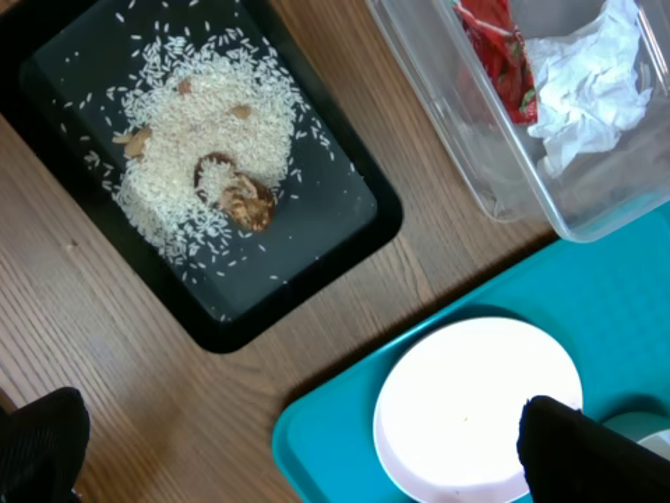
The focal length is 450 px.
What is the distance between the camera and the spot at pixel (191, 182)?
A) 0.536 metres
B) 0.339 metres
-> B) 0.339 metres
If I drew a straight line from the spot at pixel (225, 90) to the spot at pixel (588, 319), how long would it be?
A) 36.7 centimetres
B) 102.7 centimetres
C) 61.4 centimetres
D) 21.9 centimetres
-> A) 36.7 centimetres
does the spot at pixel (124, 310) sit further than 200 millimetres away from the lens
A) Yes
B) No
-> A) Yes
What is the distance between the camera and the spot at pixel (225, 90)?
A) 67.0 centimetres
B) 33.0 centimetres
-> B) 33.0 centimetres
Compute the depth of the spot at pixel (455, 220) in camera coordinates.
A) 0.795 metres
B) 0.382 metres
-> B) 0.382 metres
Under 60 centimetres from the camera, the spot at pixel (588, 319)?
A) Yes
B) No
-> A) Yes
